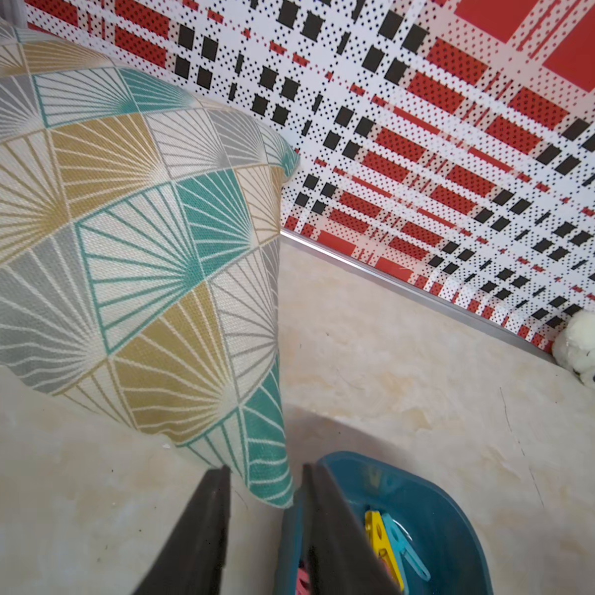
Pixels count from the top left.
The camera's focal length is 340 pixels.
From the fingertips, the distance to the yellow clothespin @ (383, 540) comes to 286 mm.
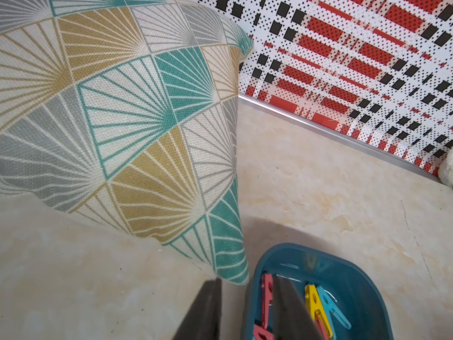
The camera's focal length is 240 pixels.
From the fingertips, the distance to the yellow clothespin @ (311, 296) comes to 268 mm.
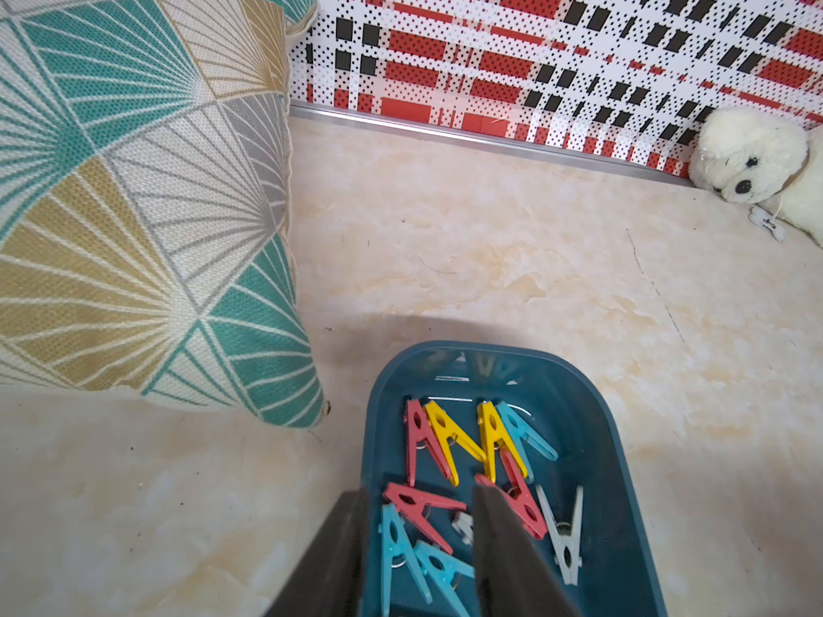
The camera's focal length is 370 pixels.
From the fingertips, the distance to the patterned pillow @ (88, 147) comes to 186 mm.
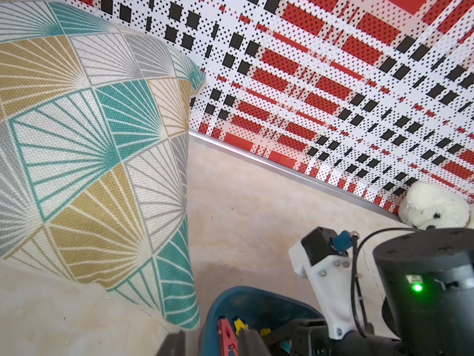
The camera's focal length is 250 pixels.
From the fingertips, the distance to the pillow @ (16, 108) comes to 205 mm.
